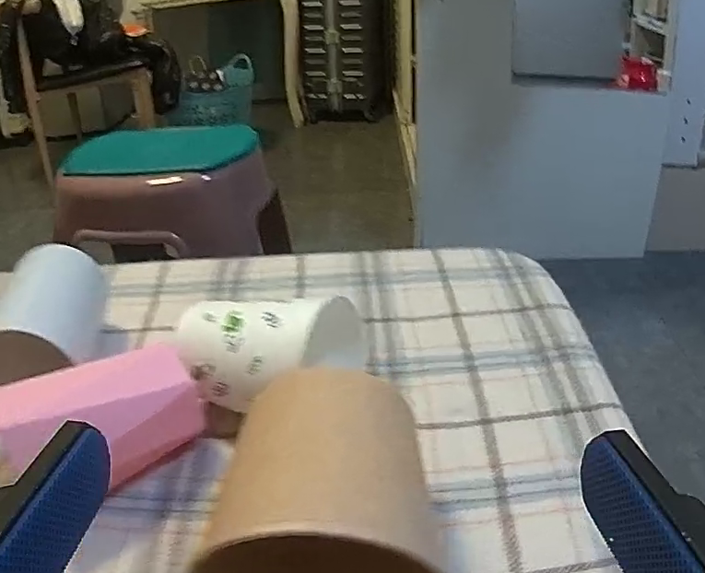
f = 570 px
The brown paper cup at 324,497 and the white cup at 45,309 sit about 20.2cm from each other.
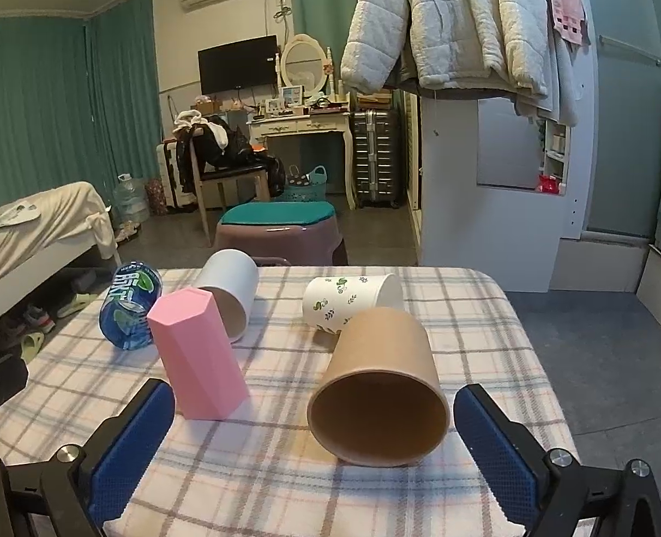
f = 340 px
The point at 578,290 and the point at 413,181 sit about 121.4cm from each other.
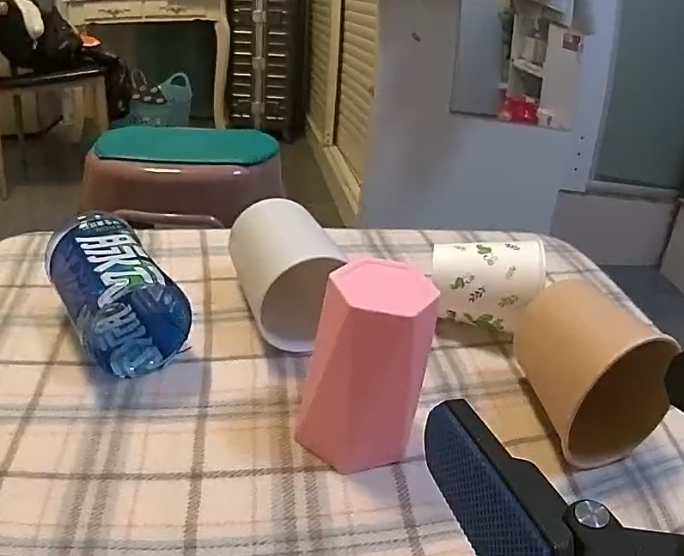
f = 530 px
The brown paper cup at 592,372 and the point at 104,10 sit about 239.9cm from each other.
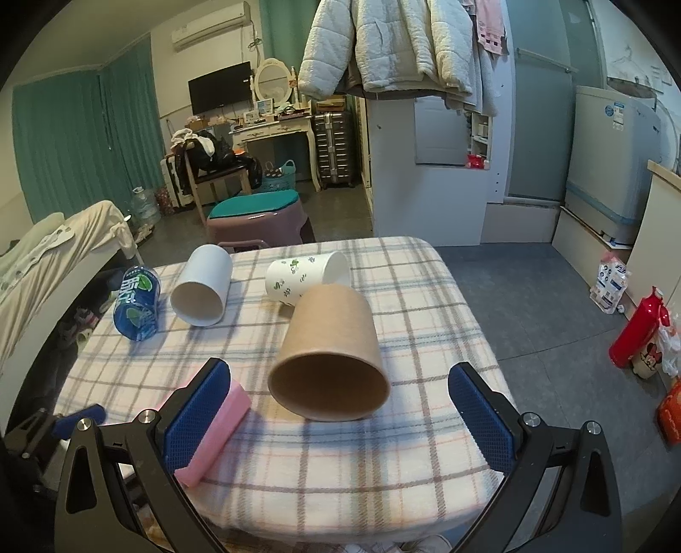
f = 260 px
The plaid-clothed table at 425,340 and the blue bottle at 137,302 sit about 34.7cm from each other.
